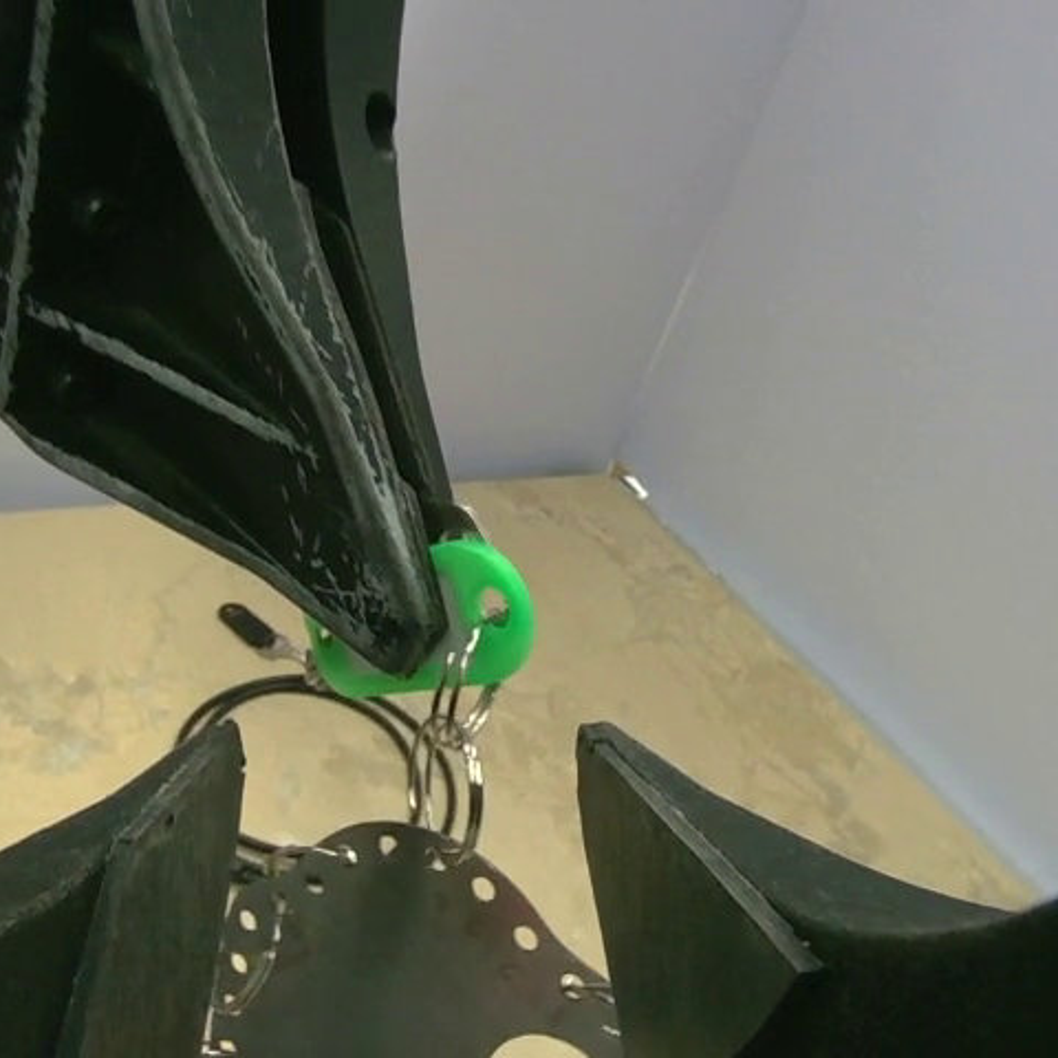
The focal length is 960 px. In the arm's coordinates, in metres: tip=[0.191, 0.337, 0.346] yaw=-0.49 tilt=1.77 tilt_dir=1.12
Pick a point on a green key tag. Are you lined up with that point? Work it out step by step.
Green key tag: at (472, 567)
Where the gripper would land if it went straight down: (411, 711)
Offset right in the picture: about 0.003 m
Offset up in the picture: about 0.005 m
Picture right, in the arm's axes = (cos(yaw), sin(yaw)) = (cos(-0.49), sin(-0.49)) = (0.882, -0.471)
Picture up, in the arm's axes = (-sin(yaw), cos(yaw)) = (0.471, 0.882)
Move = offset right * picture right + offset up * picture up = 0.003 * (0.882, -0.471) + 0.005 * (0.471, 0.882) = (0.005, 0.003) m
New position = tip + move = (0.191, 0.337) + (0.005, 0.003) = (0.196, 0.340) m
Distance to move = sqrt(0.005^2 + 0.003^2) = 0.006 m
Lined up (within 0.02 m)? 0.006 < 0.02, so yes
